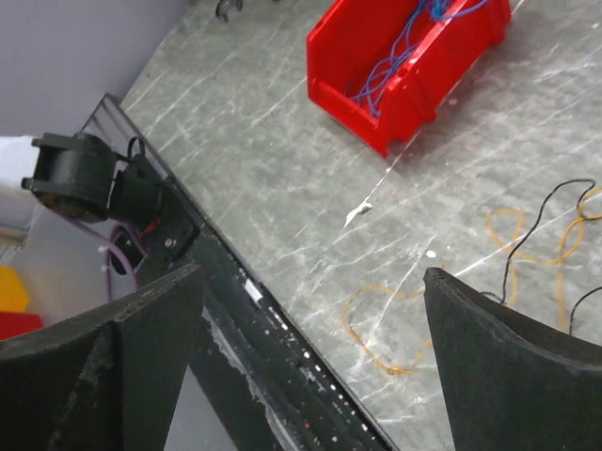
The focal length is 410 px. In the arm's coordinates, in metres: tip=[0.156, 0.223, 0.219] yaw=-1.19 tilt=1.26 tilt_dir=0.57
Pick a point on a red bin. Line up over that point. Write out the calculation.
Red bin: at (352, 37)
Going straight down, the gripper lands at: (459, 324)
Error right in the picture ≈ -0.061 m
Error up in the picture ≈ 0.273 m
Picture right, in the arm's axes = (cos(yaw), sin(yaw)) = (cos(-1.19), sin(-1.19)) = (0.372, -0.928)
Picture up, in the arm's axes = (-sin(yaw), cos(yaw)) = (0.928, 0.372)
Move = error right * picture right + error up * picture up = -0.061 * (0.372, -0.928) + 0.273 * (0.928, 0.372) = (0.231, 0.158) m
Goal = tip + move = (0.156, 0.223) + (0.231, 0.158) = (0.387, 0.381) m
Distance to move = sqrt(0.231^2 + 0.158^2) = 0.280 m
Lined up before moving (within 0.02 m)? 0.280 >= 0.02, so no
